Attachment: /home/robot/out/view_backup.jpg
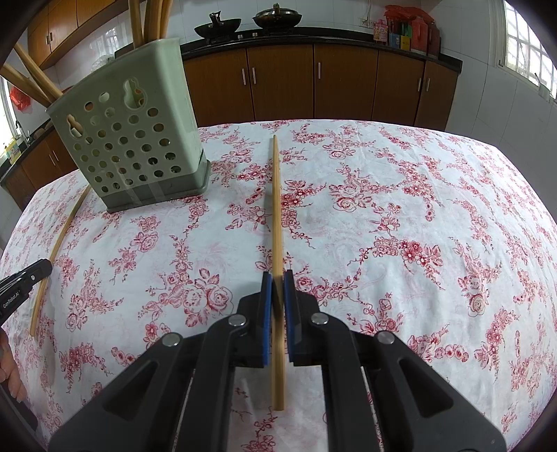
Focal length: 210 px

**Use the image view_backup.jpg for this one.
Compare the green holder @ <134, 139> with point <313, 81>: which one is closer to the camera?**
The green holder @ <134, 139>.

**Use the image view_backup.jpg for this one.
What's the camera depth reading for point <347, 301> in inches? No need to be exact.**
Approximately 5 inches.

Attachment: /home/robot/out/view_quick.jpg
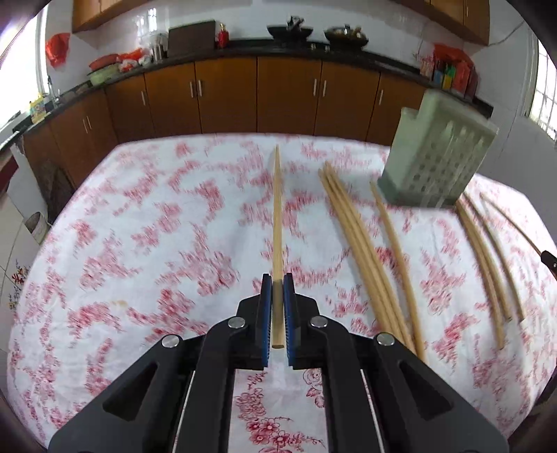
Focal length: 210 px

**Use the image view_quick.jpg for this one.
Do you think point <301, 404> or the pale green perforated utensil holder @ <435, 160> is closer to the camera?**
Point <301, 404>.

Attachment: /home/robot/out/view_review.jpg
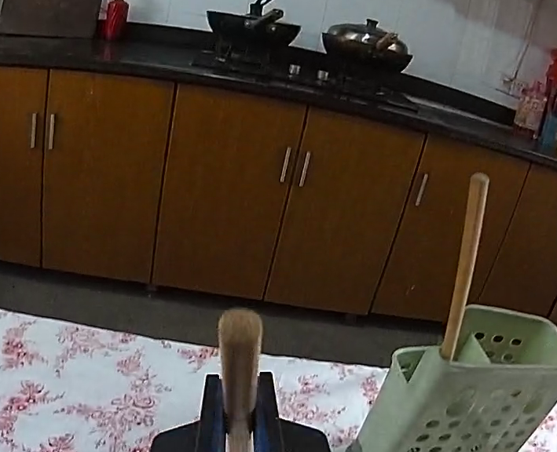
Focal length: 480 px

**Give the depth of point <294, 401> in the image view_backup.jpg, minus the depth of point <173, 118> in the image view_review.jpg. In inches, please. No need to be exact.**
-47 inches.

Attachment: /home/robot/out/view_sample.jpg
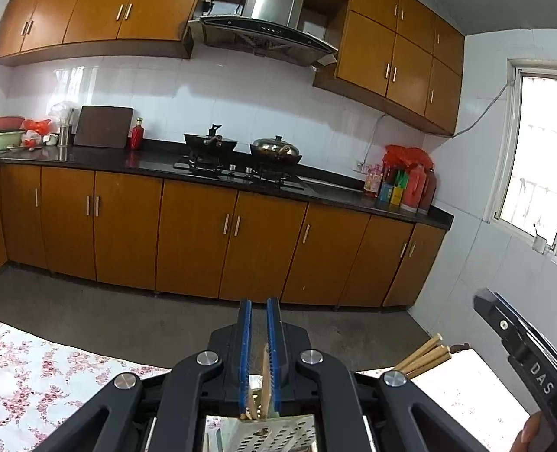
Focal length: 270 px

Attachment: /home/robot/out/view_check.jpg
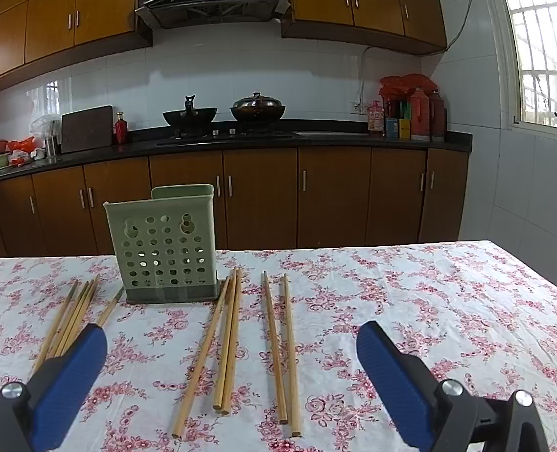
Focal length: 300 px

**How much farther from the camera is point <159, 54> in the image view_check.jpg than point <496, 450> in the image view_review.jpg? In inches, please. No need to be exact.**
52 inches.

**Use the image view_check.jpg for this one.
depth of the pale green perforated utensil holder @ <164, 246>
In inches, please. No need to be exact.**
Approximately 13 inches.

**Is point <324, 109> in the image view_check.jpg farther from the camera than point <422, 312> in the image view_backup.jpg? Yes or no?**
Yes.

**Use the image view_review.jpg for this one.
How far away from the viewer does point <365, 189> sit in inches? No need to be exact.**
Approximately 56 inches.

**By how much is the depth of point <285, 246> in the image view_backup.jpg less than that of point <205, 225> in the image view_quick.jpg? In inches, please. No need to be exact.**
2 inches.

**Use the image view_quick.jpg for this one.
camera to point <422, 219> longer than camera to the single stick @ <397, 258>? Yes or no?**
Yes.

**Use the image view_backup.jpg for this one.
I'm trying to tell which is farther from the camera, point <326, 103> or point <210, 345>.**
Point <326, 103>.

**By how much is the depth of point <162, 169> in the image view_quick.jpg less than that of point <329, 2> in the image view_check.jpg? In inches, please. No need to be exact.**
44 inches.

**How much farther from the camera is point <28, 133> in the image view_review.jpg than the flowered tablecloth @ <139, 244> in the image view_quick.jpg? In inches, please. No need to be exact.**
42 inches.

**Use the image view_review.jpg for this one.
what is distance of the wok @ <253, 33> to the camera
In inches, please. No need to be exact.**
Approximately 54 inches.

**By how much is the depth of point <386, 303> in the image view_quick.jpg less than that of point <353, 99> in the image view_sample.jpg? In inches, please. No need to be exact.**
63 inches.

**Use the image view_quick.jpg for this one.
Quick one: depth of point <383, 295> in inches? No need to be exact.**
Approximately 6 inches.

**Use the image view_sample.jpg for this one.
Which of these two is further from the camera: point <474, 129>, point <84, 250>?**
Point <474, 129>.

